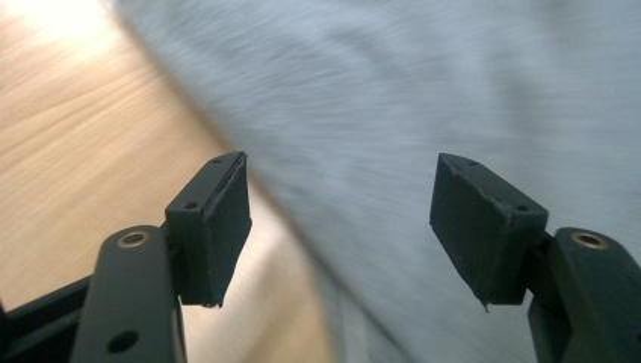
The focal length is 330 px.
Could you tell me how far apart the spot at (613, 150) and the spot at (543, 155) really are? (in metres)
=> 0.041
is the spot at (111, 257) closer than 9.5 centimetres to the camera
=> yes
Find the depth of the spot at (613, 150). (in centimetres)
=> 17.7
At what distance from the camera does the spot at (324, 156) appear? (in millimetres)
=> 165
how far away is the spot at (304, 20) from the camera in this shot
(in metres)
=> 0.204
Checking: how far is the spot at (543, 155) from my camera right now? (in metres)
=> 0.173
